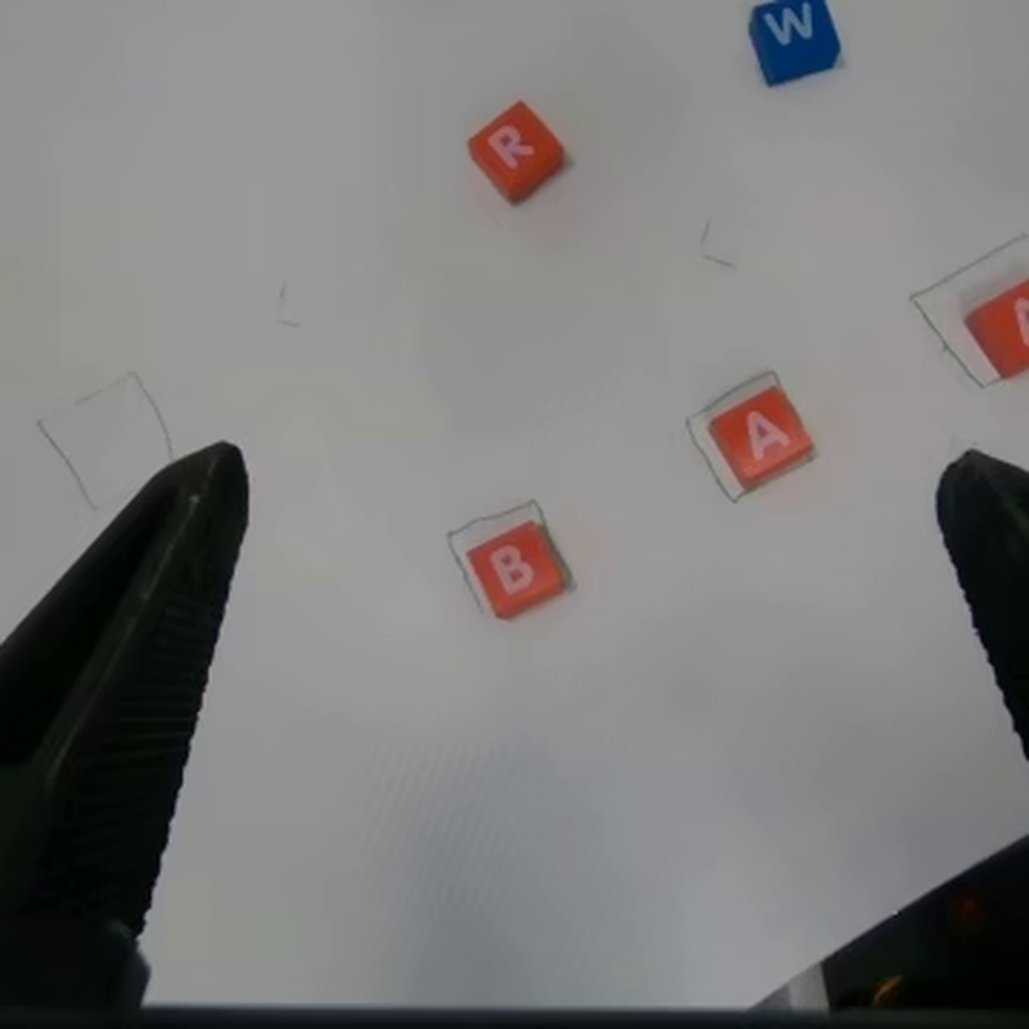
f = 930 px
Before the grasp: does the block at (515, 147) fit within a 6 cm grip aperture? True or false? true
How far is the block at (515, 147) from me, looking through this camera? From where the picture was taken, the block at (515, 147) is about 15.3 in away.
